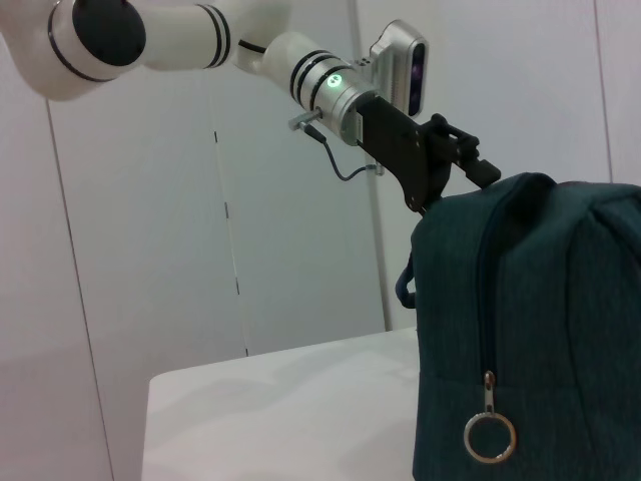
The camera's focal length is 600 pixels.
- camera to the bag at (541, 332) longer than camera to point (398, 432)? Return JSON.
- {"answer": false}
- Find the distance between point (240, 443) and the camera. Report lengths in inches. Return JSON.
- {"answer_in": 21.5}
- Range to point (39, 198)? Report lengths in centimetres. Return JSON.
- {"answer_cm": 147.1}
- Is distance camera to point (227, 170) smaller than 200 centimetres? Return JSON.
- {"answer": true}
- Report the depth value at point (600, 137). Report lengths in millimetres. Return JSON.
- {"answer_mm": 752}
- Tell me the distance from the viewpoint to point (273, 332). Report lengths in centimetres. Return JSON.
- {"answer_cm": 158.4}
